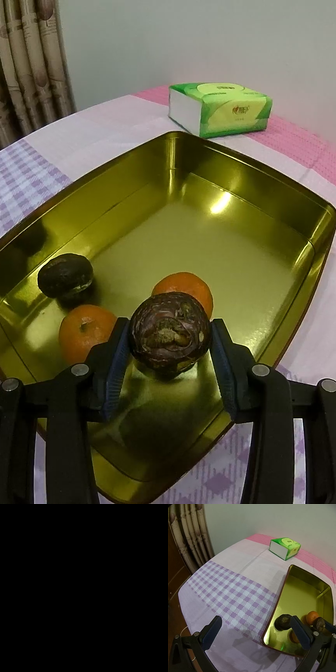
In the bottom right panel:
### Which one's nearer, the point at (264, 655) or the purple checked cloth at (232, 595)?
point at (264, 655)

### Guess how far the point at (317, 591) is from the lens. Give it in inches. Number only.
8.8

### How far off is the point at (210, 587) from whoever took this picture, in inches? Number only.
9.1

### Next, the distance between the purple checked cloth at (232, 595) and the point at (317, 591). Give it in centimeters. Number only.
28.3

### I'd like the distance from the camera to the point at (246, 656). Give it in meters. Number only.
0.131

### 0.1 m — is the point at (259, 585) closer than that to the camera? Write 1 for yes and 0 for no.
0

